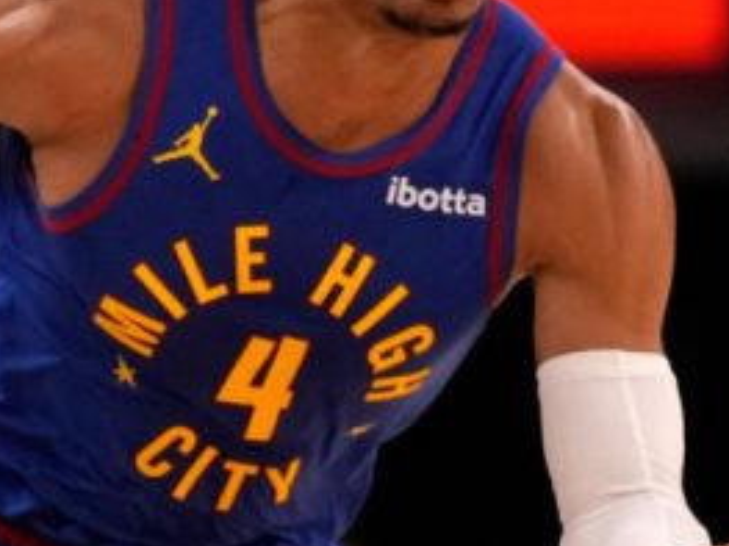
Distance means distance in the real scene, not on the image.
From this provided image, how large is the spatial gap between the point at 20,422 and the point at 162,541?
0.79 feet

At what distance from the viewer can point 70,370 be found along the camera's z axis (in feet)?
33.7

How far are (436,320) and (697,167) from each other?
1778cm

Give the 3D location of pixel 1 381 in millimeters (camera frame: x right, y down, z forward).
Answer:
(-476, 142, 10410)

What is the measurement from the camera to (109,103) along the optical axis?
10.1 metres

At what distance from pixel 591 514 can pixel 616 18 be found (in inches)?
721

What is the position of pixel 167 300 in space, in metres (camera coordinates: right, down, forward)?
(-0.25, 0.04, 10.15)

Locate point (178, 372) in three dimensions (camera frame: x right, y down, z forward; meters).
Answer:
(-0.24, 0.13, 10.19)

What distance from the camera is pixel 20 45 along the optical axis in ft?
33.0

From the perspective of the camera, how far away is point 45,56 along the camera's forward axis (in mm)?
10065

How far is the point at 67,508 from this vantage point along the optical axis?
34.0ft

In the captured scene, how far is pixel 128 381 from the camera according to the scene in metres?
10.2

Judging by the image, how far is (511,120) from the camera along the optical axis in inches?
407

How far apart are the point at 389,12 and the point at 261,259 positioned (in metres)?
0.37

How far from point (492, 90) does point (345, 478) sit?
625 mm

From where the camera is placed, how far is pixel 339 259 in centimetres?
1013

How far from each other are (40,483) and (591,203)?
2.67 ft

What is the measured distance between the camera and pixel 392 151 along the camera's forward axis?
10203 millimetres
